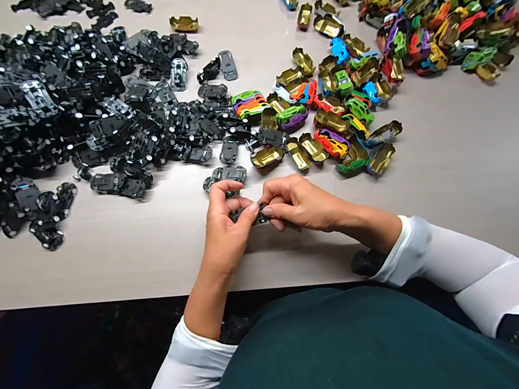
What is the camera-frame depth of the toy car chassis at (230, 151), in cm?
41.9
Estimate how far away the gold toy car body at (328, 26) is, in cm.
50.9
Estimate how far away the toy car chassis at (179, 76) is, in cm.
46.6
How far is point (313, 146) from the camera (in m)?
0.409
